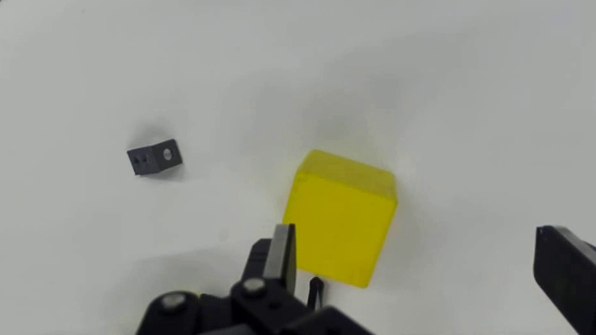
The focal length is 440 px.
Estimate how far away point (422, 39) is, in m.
0.230
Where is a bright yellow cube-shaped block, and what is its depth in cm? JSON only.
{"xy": [340, 208], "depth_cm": 20.7}
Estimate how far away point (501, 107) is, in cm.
23.5
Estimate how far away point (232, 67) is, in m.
0.244
